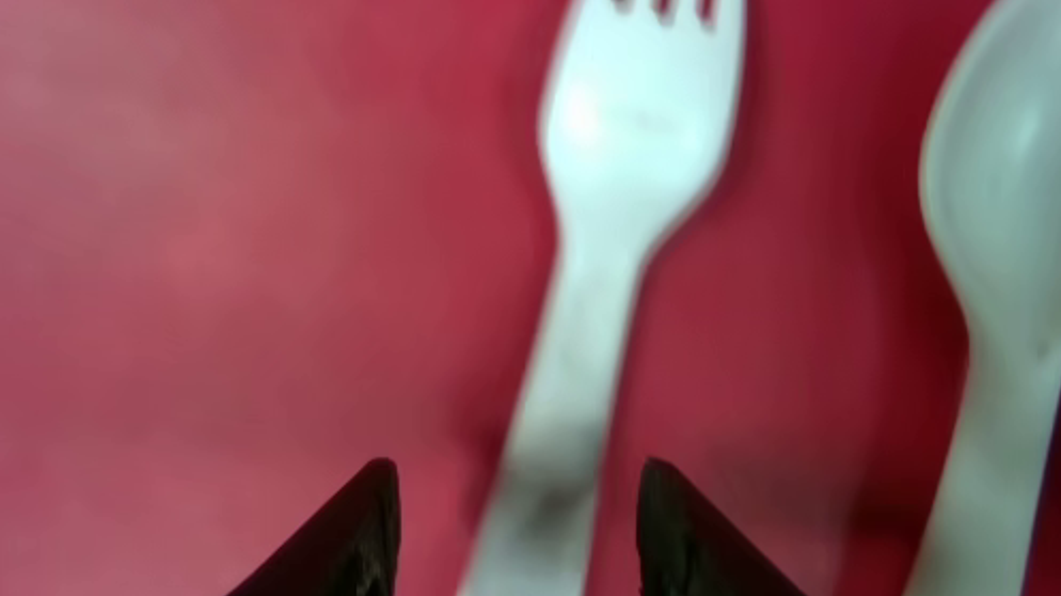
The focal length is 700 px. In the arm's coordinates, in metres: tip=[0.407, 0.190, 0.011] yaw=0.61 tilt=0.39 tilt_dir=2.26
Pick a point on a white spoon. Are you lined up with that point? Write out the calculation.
White spoon: pixel (1053, 129)
Spot straight below the gripper: (519, 468)
Error right in the image ≈ 0.073 m
Error up in the image ≈ 0.050 m
Image right, in the arm's axes = (cos(yaw), sin(yaw)) = (cos(0.61), sin(0.61)) = (0.820, 0.573)
Image up, in the arm's axes = (-sin(yaw), cos(yaw)) = (-0.573, 0.820)
Move = error right × image right + error up × image up = 0.073 × (0.820, 0.573) + 0.050 × (-0.573, 0.820) = (0.031, 0.083) m
Target = tip + move = (0.407, 0.190) + (0.031, 0.083) = (0.438, 0.273) m
Distance to move = √(0.031² + 0.083²) = 0.089 m
Lined up (within 0.02 m)? 0.089 ≥ 0.02, so no
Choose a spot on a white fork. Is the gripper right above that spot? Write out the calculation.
White fork: pixel (641, 92)
Spot straight below the gripper: (519, 468)
Error right in the image ≈ 0.017 m
Error up in the image ≈ 0.056 m
Image right, in the arm's axes = (cos(yaw), sin(yaw)) = (cos(0.61), sin(0.61)) = (0.820, 0.573)
Image up, in the arm's axes = (-sin(yaw), cos(yaw)) = (-0.573, 0.820)
Move = error right × image right + error up × image up = 0.017 × (0.820, 0.573) + 0.056 × (-0.573, 0.820) = (-0.018, 0.056) m
Target = tip + move = (0.407, 0.190) + (-0.018, 0.056) = (0.389, 0.246) m
Distance to move = √((-0.018)² + 0.056²) = 0.059 m
Lined up (within 0.02 m)? 0.059 ≥ 0.02, so no
